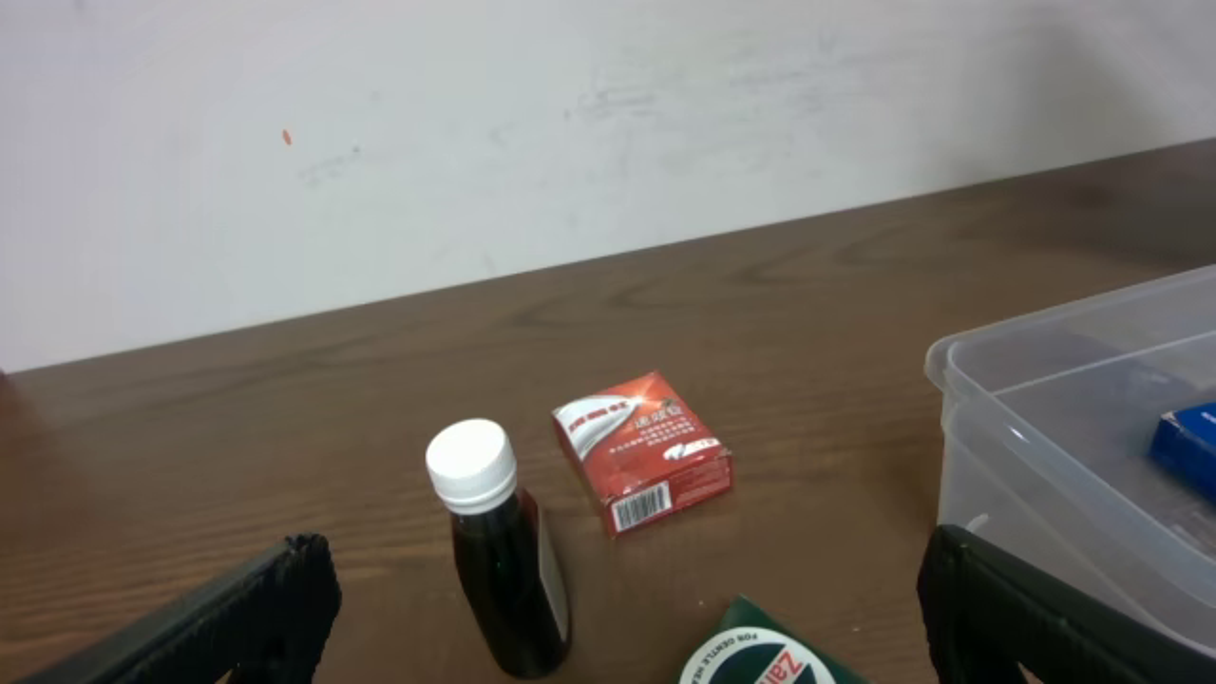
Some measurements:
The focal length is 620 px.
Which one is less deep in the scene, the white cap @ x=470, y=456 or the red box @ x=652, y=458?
white cap
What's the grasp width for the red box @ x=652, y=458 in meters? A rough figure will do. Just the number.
0.07
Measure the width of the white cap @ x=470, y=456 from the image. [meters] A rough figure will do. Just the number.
0.03
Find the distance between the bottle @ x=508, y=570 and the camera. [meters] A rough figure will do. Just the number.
0.23
